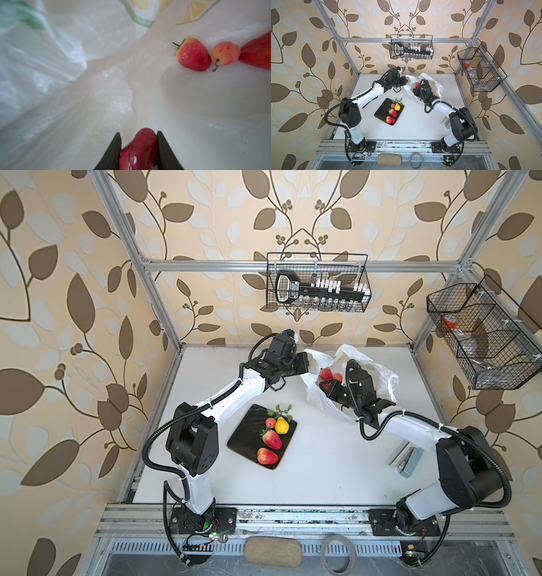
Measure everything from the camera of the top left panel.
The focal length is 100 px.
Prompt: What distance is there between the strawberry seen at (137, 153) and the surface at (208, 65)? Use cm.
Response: Approximately 20.1 centimeters.

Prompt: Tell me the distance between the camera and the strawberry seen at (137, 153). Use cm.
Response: Approximately 6.9 centimeters.

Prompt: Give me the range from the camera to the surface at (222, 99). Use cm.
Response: Approximately 17.1 centimeters.

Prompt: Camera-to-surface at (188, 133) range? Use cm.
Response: Approximately 18.9 centimeters.

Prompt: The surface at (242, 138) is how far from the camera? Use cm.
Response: Approximately 14.3 centimeters.

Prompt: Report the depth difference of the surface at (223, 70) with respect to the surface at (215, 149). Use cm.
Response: Approximately 2.4 centimeters.

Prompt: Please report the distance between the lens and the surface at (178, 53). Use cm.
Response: Approximately 20.0 centimeters.

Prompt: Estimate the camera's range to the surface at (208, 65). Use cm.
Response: Approximately 18.9 centimeters.

